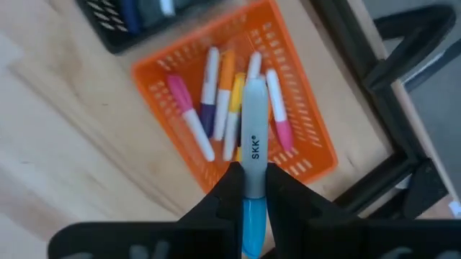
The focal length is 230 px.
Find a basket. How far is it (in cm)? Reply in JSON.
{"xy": [250, 31], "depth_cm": 20.8}
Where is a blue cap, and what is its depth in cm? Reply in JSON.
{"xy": [255, 205], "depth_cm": 10.1}
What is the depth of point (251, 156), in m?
0.100
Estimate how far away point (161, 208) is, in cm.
24.5
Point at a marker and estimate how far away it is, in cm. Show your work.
Location: (176, 85)
Endpoints: (172, 75), (212, 160)
Size in the image = √((212 − 172)² + (160 − 75)²) = 94 px
Real size ≈ 8.5 cm
Distance from the camera = focal length × real size ÷ size in the image = 230 × 8.5 ÷ 94 = 20.8 cm
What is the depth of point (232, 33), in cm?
20.0
